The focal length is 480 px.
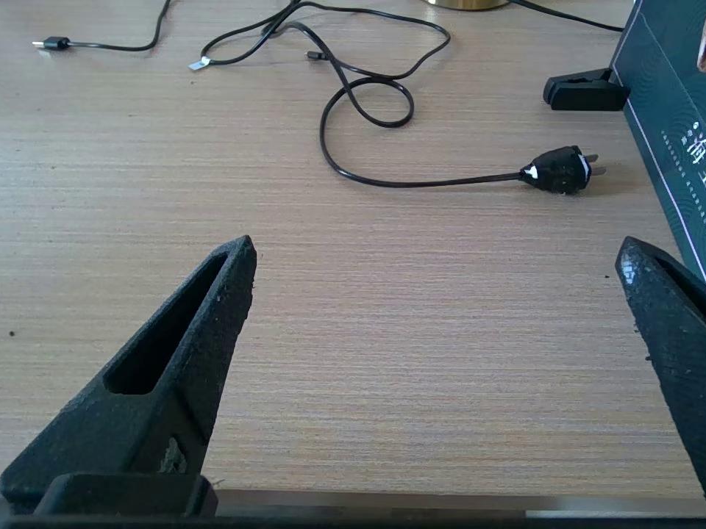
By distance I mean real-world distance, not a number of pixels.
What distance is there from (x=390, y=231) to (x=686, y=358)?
0.240 m

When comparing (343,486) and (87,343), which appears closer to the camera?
(343,486)

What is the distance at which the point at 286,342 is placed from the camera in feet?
0.904

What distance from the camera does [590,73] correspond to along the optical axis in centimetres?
36.7

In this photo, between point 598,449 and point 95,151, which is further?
point 95,151

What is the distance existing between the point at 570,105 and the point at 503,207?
126 mm

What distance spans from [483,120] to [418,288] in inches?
6.61

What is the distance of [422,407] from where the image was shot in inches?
9.80

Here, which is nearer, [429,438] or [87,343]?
[429,438]

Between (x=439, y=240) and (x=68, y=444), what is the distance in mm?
265

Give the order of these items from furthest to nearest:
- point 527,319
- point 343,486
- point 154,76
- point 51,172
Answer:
point 154,76 → point 51,172 → point 527,319 → point 343,486

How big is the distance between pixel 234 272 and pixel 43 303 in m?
0.253

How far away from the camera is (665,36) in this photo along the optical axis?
312 mm

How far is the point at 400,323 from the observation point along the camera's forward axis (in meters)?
0.277

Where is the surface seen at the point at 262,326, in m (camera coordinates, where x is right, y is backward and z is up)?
(-0.052, -0.282, -0.036)

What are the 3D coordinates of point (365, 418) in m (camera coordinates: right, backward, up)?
(0.007, -0.248, -0.080)

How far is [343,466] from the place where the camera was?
235 mm

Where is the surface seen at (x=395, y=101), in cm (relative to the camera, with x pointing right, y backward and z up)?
(3.6, -39.3, 13.6)

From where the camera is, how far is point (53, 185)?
0.357m

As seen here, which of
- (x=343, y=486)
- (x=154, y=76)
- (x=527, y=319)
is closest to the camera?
(x=343, y=486)

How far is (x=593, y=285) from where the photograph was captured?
28.4 cm

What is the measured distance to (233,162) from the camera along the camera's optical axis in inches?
14.21

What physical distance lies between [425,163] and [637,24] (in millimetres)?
199
